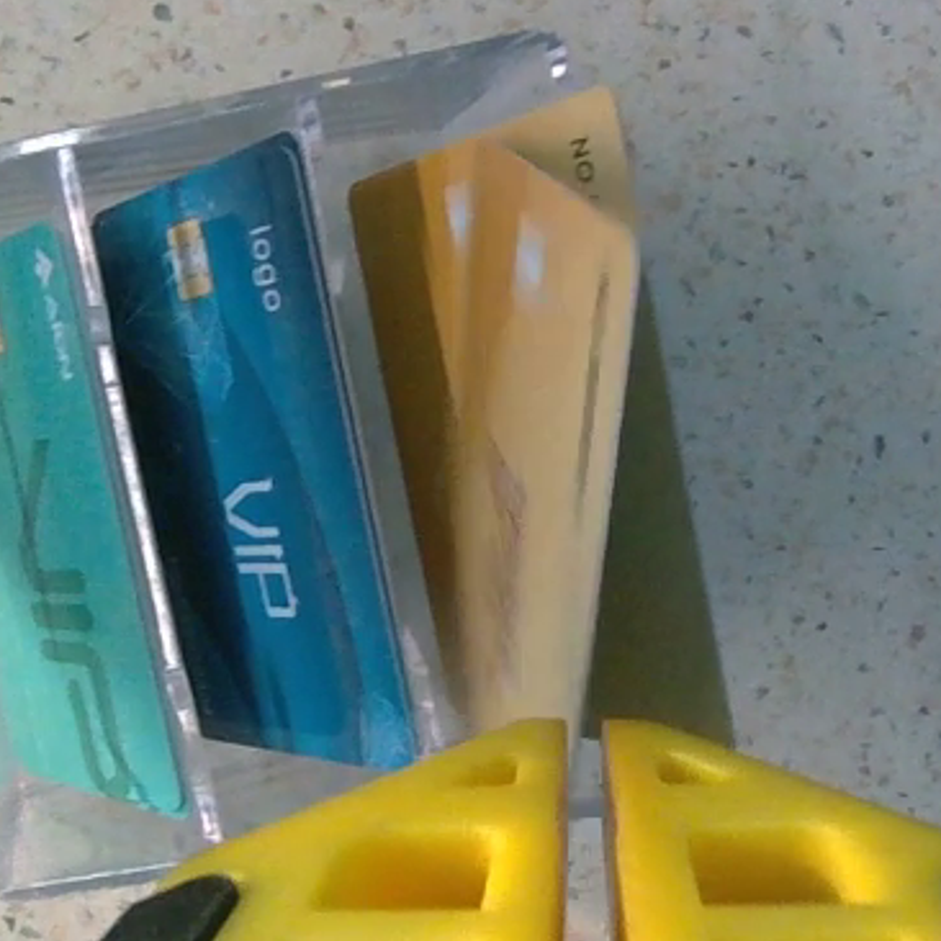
Q1. What's the along-axis gap between the gripper tips and the teal card at (x=24, y=541), in millimetres? No need to be exact. Number only.
A1. 62

Q2. gap between jaw tips and the blue card at (x=258, y=464), in millimetres? No need to be exact. Number only.
A2. 73

Q3. Is the teal card at (x=24, y=541) on the left or right of the gripper as seen in the photo?
A3. left

